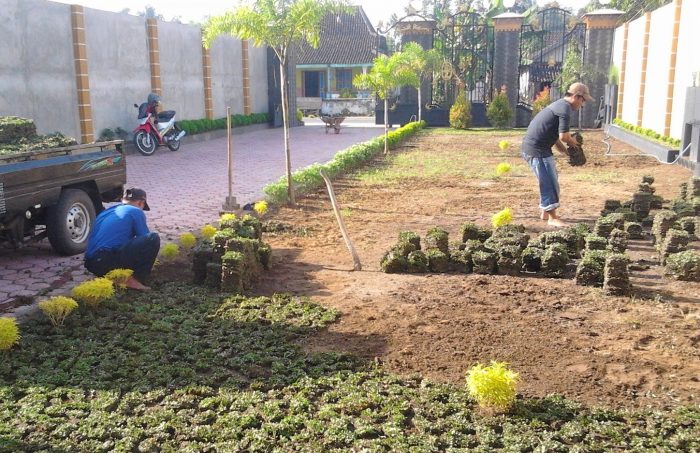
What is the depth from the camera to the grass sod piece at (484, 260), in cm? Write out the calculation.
Opposite edges: (471, 262), (496, 262)
Actual size across the view ≈ 22.9 cm
Size in pixels = 496 - 471 = 25 px
Focal length ≈ 650 px
Distance from the camera = focal length * actual size / size in pixels = 650 * 22.9 / 25 = 595.4 cm
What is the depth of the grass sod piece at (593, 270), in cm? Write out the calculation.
Opposite edges: (592, 250), (592, 286)
Actual size across the view ≈ 30.7 cm
Size in pixels = 286 - 250 = 36 px
Distance from the camera = focal length * actual size / size in pixels = 650 * 30.7 / 36 = 554.3 cm
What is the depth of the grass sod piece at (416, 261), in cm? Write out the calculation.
Opposite edges: (417, 250), (417, 273)
Actual size across the view ≈ 21.3 cm
Size in pixels = 273 - 250 = 23 px
Distance from the camera = focal length * actual size / size in pixels = 650 * 21.3 / 23 = 602.0 cm
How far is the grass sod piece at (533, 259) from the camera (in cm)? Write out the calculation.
Opposite edges: (532, 246), (532, 272)
Actual size across the view ≈ 23.7 cm
Size in pixels = 272 - 246 = 26 px
Distance from the camera = focal length * actual size / size in pixels = 650 * 23.7 / 26 = 592.5 cm
